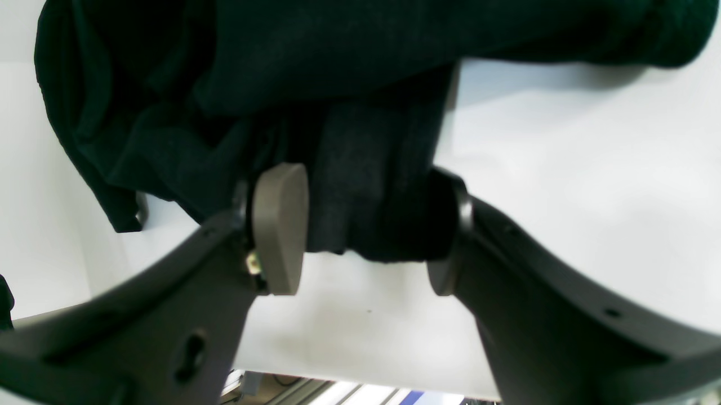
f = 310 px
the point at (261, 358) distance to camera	20 cm
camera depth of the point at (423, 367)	14 cm
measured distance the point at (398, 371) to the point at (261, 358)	11 cm
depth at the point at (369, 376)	15 cm
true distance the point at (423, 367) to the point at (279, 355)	10 cm
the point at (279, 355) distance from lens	19 cm
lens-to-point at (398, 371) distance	14 cm
